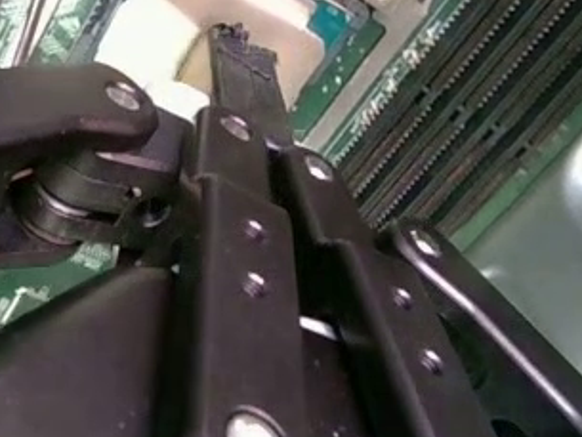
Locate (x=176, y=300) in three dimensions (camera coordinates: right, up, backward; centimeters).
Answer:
(-1.3, -0.9, -8.4)

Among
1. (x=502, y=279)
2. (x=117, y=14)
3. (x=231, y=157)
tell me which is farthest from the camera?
(x=502, y=279)

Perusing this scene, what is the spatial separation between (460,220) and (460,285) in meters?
0.09

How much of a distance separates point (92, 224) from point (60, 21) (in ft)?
0.21

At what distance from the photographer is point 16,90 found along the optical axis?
97 millimetres

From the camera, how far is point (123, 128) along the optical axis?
0.11 metres

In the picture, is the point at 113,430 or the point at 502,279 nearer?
the point at 113,430

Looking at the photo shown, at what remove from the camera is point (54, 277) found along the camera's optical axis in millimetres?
201

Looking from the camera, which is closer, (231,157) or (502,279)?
(231,157)

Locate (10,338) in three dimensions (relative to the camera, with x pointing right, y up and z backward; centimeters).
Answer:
(-2.6, -1.1, -6.8)

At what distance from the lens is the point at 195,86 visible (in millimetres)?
151

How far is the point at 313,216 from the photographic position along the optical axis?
113 mm

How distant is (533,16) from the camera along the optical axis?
0.554 ft

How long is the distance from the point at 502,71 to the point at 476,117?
0.01 meters

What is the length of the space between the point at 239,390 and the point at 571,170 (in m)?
0.15

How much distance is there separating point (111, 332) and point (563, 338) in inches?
5.14

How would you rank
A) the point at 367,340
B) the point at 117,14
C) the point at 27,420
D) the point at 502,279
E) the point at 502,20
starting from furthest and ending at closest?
1. the point at 502,279
2. the point at 502,20
3. the point at 117,14
4. the point at 367,340
5. the point at 27,420

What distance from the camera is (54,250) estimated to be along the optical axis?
0.368 feet

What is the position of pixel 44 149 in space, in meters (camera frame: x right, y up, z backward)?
(-0.032, 0.009, -0.096)

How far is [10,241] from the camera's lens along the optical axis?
0.11m

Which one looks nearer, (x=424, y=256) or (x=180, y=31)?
(x=424, y=256)

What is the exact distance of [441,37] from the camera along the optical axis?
17.2cm
